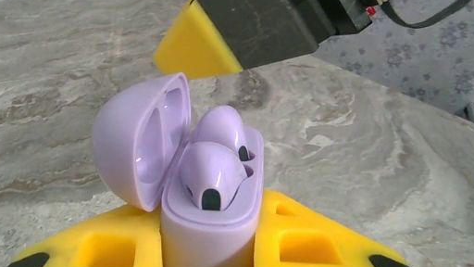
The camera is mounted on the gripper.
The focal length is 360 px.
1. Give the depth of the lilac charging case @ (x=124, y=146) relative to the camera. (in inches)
~3 in
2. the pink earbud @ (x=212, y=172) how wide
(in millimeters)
~13 mm
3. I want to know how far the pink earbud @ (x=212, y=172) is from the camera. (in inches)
~3 in
